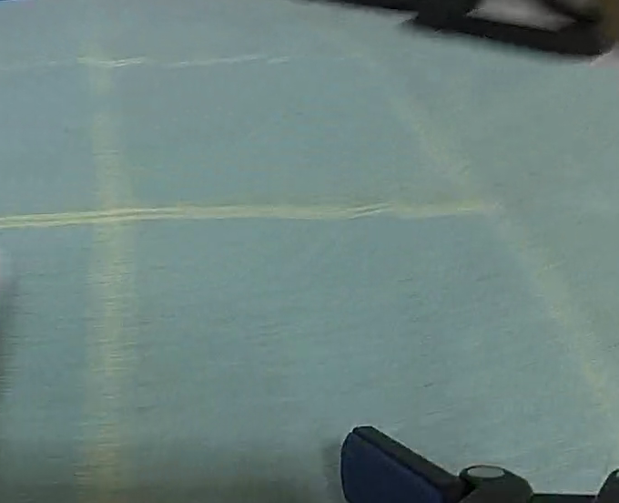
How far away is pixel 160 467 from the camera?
15.7 cm

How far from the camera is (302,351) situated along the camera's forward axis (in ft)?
0.648

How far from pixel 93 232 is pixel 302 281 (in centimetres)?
7.4

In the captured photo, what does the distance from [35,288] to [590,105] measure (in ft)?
1.148

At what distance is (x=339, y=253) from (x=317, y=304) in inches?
1.15

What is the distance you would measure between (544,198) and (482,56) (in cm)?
17.6

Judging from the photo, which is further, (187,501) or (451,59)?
(451,59)

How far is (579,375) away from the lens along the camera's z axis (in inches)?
8.21

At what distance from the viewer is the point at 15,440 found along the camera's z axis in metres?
0.154

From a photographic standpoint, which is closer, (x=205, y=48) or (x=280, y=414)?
(x=280, y=414)

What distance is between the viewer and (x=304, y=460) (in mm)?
167

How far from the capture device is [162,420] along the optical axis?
6.64 inches

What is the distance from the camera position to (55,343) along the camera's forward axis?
0.598ft

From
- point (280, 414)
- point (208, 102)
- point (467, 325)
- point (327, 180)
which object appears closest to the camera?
point (280, 414)

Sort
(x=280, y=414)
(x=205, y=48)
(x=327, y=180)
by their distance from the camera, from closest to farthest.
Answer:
(x=280, y=414)
(x=327, y=180)
(x=205, y=48)

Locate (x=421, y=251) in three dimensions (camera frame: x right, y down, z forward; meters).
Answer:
(0.042, 0.000, 0.248)

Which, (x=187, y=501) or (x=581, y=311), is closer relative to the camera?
(x=187, y=501)

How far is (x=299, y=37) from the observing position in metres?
0.417

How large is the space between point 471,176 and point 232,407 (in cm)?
17.1

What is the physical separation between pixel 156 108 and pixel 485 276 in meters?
0.169

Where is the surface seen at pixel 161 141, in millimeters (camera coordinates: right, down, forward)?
(-62, -47, 284)

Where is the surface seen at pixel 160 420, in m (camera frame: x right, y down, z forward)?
(-0.037, 0.044, 0.168)

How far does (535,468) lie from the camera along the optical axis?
177 millimetres
